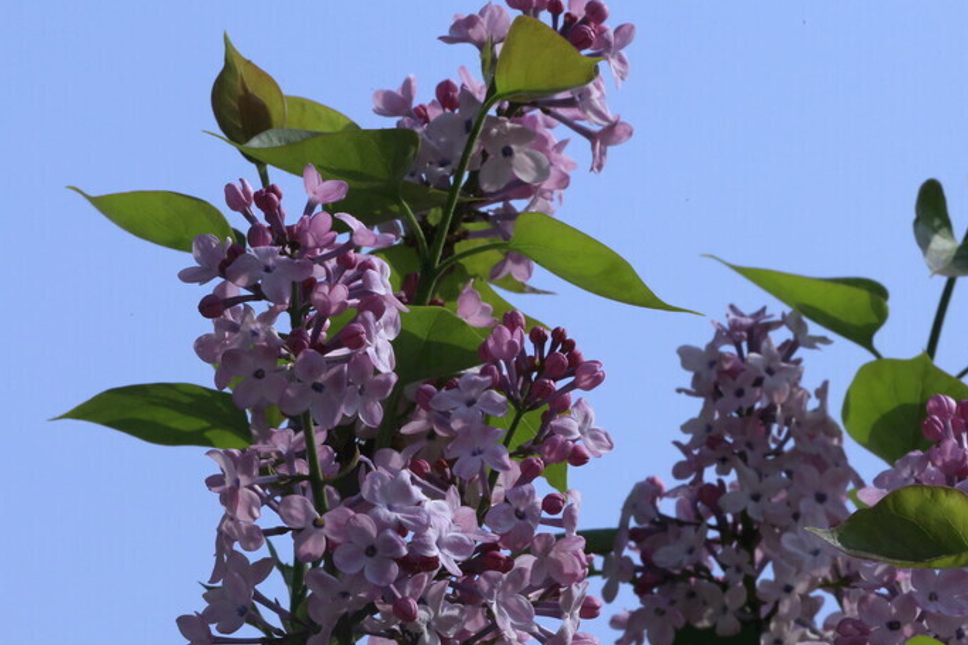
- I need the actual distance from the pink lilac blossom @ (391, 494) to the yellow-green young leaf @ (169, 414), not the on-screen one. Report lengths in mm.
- Roughly 98 millimeters in a straight line.
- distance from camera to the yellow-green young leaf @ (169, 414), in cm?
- Looks like 61.9 centimeters.
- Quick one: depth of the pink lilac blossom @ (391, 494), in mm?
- I'd say 552 millimeters.
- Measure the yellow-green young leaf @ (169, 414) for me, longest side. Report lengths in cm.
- Approximately 5.2 centimeters.
